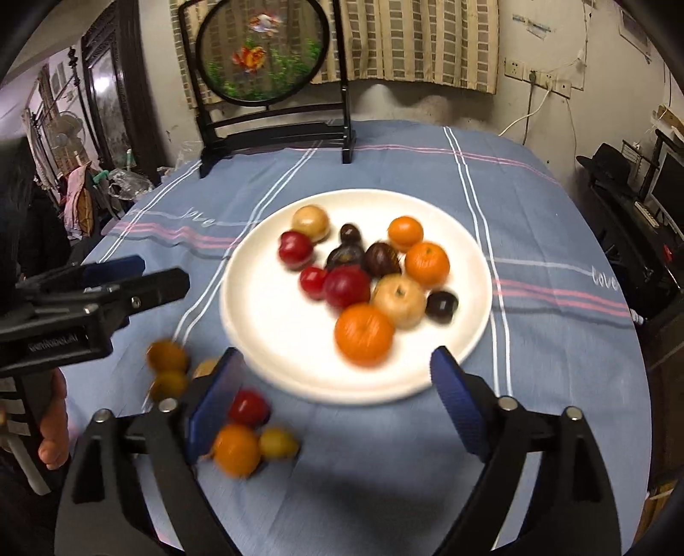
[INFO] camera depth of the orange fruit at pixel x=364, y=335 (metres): 0.180
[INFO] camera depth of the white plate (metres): 0.231
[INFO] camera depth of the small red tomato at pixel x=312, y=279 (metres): 0.232
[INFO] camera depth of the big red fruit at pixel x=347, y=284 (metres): 0.206
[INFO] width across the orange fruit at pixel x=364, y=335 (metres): 0.043
